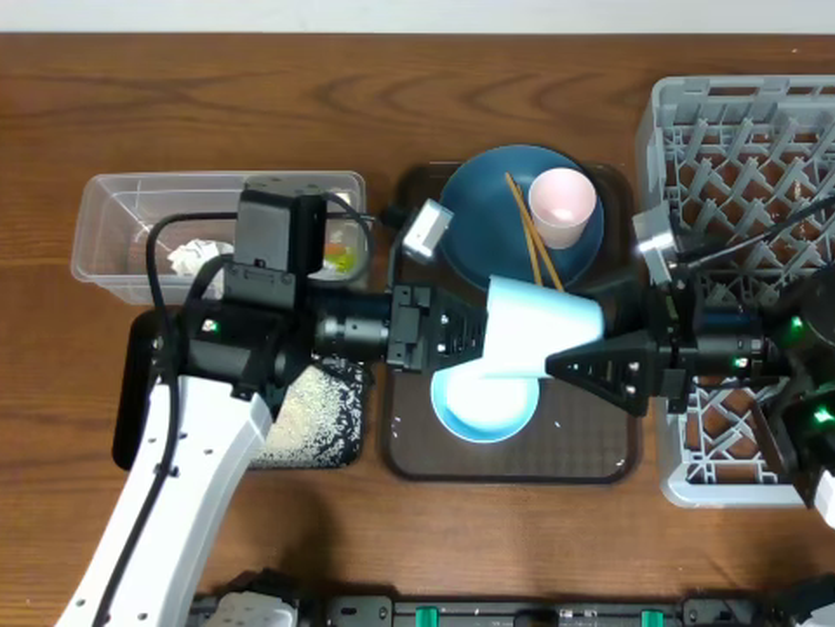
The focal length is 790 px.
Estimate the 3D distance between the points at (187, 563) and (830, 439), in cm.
41.6
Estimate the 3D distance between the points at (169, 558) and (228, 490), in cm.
6.2
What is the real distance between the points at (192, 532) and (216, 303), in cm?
14.9
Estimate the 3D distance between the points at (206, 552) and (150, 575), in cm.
4.7
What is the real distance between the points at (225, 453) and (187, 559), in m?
0.061
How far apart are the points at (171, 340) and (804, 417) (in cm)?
42.7
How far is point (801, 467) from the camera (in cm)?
56.1
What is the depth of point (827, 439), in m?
0.541
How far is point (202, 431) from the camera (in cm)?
46.4
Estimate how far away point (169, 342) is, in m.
0.494
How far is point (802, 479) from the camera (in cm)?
56.5
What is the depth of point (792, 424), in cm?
55.3
